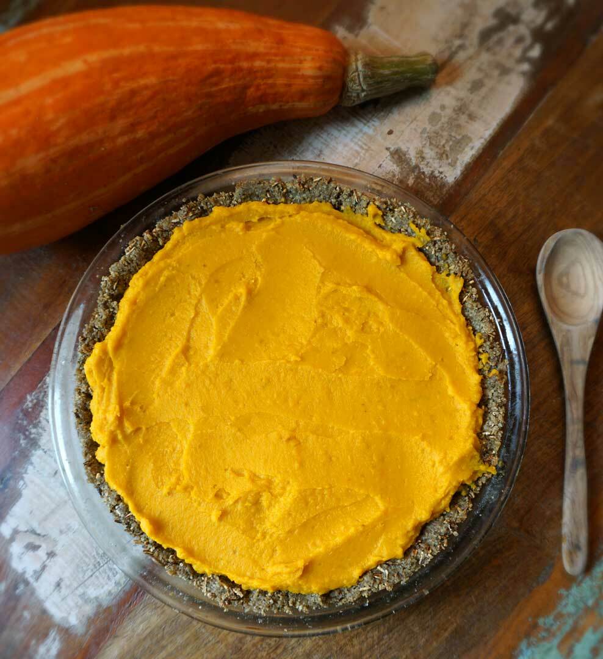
The camera is separated from the spoon handle by 48.1 centimeters.
The maximum extent of the squash stem at (x=385, y=75) is roughly 5.2 centimeters.
Measured across, the squash stem at (x=385, y=75) comes to 2.0 centimeters.
The camera depth at the glass pie dish is 45.7 centimeters.
The true width of the glass pie dish is 24.8 centimeters.
In reality, the orange pie filling is 19.7 centimeters wide.
